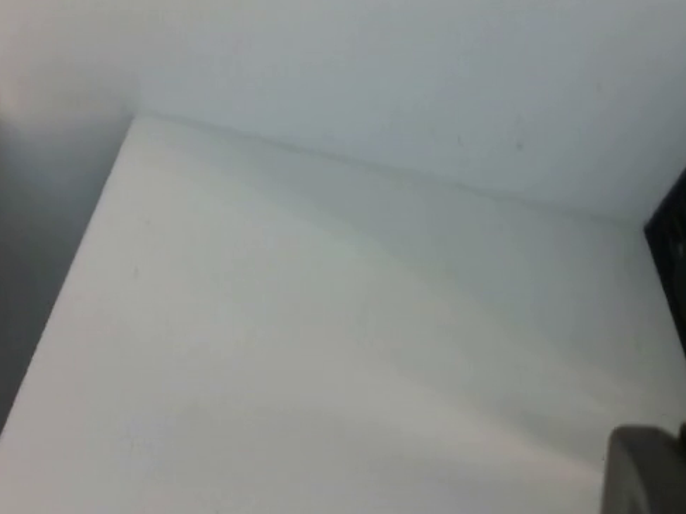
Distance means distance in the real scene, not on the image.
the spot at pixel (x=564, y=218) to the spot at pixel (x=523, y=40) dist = 0.158 metres
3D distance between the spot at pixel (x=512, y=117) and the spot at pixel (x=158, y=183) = 0.248 metres
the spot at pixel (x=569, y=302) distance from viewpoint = 0.585 metres
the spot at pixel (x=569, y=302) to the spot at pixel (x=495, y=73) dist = 0.163 metres
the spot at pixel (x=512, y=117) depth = 0.598 metres
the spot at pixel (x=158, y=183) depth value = 0.563 metres
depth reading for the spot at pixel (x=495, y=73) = 0.575 metres
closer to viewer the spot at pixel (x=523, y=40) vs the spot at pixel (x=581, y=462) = The spot at pixel (x=581, y=462)
